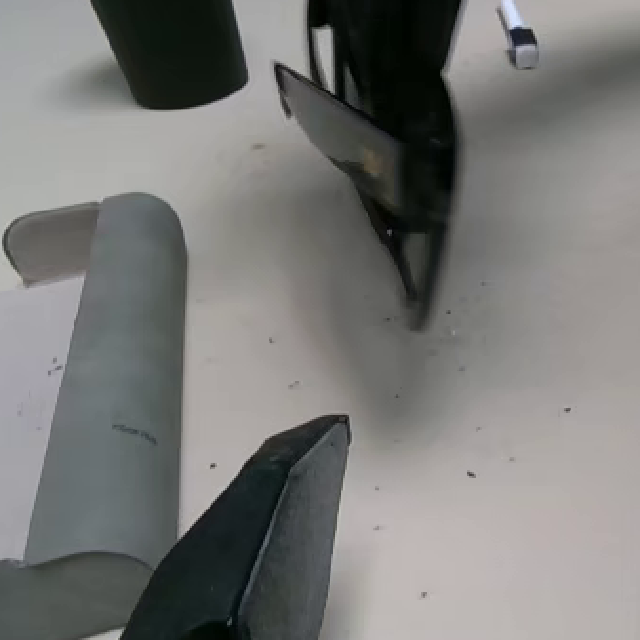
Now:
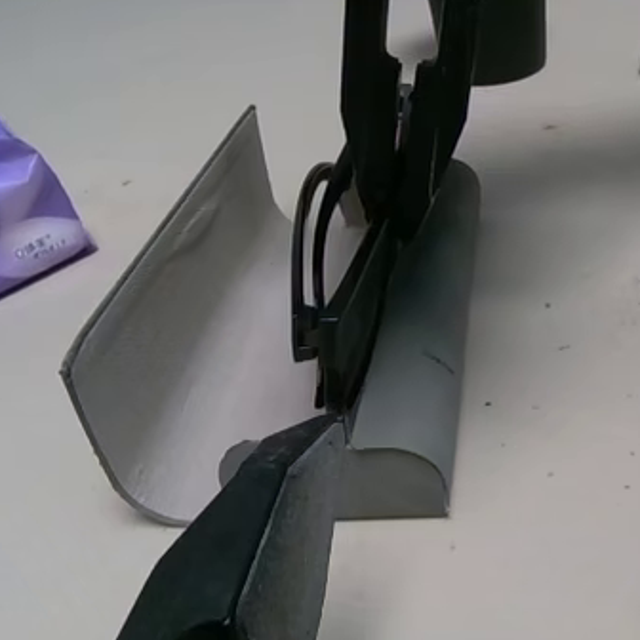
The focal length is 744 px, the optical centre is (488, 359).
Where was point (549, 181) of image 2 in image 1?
[261, 204]
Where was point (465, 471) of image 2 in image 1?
hidden
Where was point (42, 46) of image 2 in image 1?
out of view
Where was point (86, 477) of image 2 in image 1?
out of view
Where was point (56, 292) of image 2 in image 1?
out of view
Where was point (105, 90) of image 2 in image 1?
out of view
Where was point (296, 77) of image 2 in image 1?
out of view
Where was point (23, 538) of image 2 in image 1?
out of view
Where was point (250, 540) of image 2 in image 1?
on the gripper
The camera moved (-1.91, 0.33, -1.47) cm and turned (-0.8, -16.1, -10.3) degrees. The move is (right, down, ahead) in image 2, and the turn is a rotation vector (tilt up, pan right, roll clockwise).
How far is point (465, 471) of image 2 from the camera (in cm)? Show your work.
Same point in image 1: hidden, so can't triangulate
Depth ≈ 19.4 cm
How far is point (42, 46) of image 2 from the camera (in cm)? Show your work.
Same point in image 1: out of view, so can't triangulate
Depth ≈ 59.7 cm
